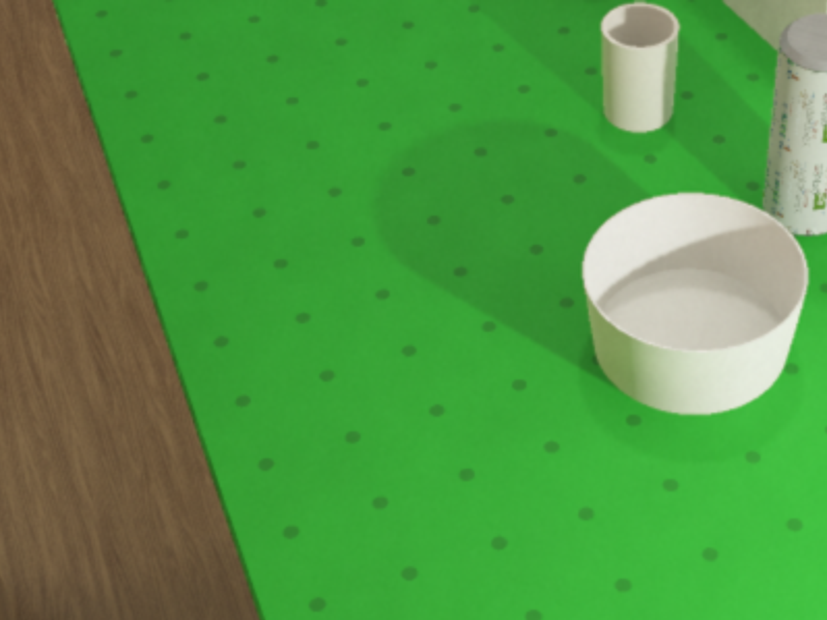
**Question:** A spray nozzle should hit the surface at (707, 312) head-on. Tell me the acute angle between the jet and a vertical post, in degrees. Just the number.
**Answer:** 0

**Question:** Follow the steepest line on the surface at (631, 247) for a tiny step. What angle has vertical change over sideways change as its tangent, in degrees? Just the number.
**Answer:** 84

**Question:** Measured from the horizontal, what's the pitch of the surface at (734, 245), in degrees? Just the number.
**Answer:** 84

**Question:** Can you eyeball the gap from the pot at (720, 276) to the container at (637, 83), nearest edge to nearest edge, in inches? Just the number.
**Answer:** 5

